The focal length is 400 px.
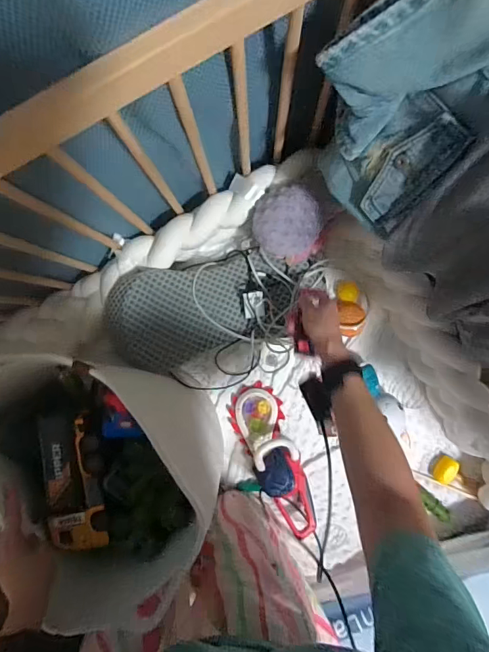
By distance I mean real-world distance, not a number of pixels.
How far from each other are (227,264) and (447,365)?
1.394 feet

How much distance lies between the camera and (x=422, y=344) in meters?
0.72

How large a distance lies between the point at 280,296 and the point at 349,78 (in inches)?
15.83

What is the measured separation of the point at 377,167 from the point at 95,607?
69.2 cm

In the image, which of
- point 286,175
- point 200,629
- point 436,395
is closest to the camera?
point 200,629

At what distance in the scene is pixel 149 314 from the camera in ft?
2.28

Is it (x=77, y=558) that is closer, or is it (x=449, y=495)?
(x=77, y=558)

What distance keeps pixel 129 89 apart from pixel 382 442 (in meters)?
0.45

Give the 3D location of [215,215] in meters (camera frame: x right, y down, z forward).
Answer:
(-0.051, -0.194, 0.692)

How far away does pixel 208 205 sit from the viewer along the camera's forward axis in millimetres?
689

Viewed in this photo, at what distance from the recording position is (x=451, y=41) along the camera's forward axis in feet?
1.09

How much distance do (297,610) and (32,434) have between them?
0.44 metres

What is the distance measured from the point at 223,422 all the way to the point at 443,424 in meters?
0.42

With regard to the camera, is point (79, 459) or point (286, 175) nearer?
point (79, 459)

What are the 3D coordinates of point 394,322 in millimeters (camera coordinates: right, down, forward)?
(286, -8, 772)

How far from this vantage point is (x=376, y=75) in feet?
1.22

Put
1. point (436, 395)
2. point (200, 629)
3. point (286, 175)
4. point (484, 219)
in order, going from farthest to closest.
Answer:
point (436, 395), point (286, 175), point (200, 629), point (484, 219)

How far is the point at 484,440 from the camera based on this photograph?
69.4 centimetres

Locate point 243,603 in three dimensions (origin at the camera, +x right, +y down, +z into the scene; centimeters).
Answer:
(-0.2, 38.6, 56.3)

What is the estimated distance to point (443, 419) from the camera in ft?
2.51

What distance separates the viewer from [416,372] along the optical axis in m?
0.77

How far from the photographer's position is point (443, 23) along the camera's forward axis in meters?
0.33

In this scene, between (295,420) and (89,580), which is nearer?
(89,580)
